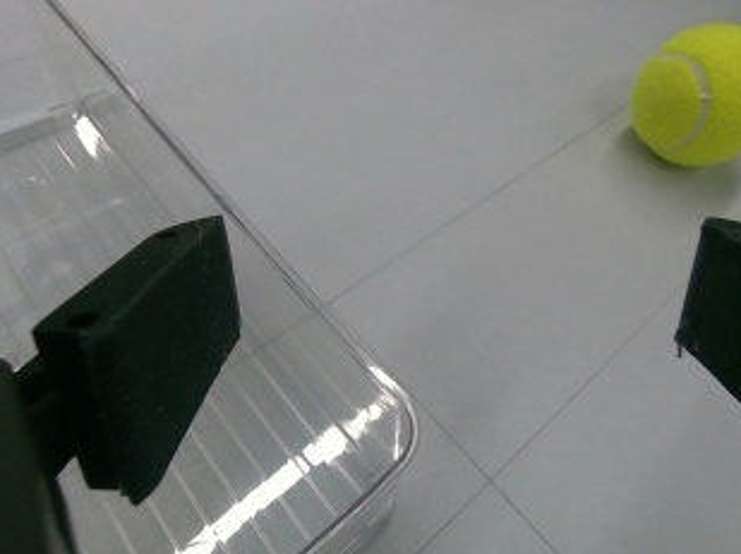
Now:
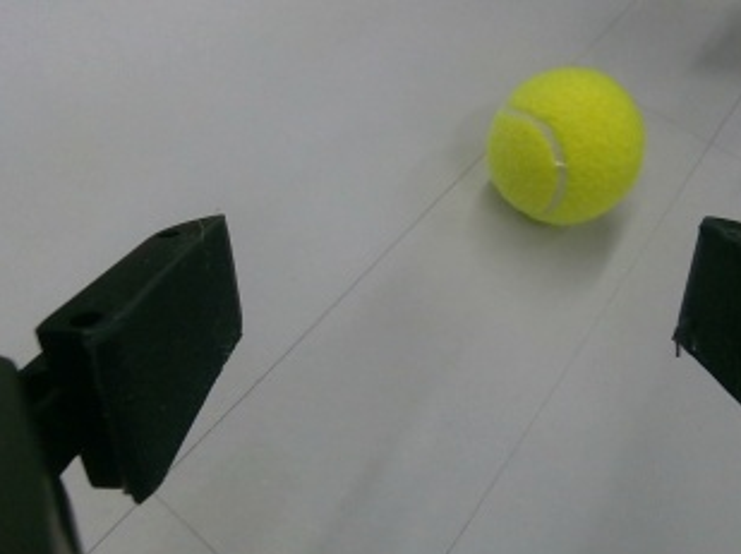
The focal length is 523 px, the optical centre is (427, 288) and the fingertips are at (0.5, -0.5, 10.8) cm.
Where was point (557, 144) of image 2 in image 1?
[704, 78]
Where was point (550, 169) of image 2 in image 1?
[695, 99]
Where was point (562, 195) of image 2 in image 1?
[702, 126]
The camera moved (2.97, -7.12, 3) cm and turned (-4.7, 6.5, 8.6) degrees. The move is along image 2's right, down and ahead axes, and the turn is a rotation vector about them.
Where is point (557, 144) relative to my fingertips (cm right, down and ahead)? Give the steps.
Match in image 1: (704, 78)
Lens distortion: small
Corrected for the turn = (704, 78) rotated by (4.7, -6.5, -8.6) degrees = (605, 3)
Disparity in y = 3 - 144 = -141 px
Pixels from centre = 3 - 288 = -285 px
Depth = (focal length * move down - pixels from centre * move ahead) / disparity = (523 * (-7.12) - (-285) * 3) / (-141) = (-3723.76 - (-855)) / (-141) = -2868.76 / (-141) = 20.3 cm
Right of the camera = (x - centre x) * depth / focal length = (557 - 427) * 20.3 / 523 = 5.0 cm
Down from the camera = (y - centre y) * depth / focal length = (144 - 288) * 20.3 / 523 = -5.6 cm
Offset = (right, down, depth) - fingertips = (5.0, -5.6, 20.3) - (0.5, -0.5, 10.8) = (4.5, -5.1, 9.5) cm
Between the fingers? no
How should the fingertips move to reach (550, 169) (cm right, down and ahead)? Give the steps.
Match in image 1: (695, 99)
Lens distortion: small
Corrected for the turn = (695, 99) rotated by (4.7, -6.5, -8.6) degrees = (599, 26)
Disparity in y = 26 - 169 = -143 px
Pixels from centre = 26 - 288 = -262 px
Depth = (focal length * move down - pixels from centre * move ahead) / disparity = (523 * (-7.12) - (-262) * 3) / (-143) = (-3723.76 - (-786)) / (-143) = -2937.76 / (-143) = 20.5 cm
Right of the camera = (x - centre x) * depth / focal length = (550 - 427) * 20.5 / 523 = 4.8 cm
Down from the camera = (y - centre y) * depth / focal length = (169 - 288) * 20.5 / 523 = -4.7 cm
Offset = (right, down, depth) - fingertips = (4.8, -4.7, 20.5) - (0.5, -0.5, 10.8) = (4.3, -4.2, 9.7) cm
Between the fingers? no
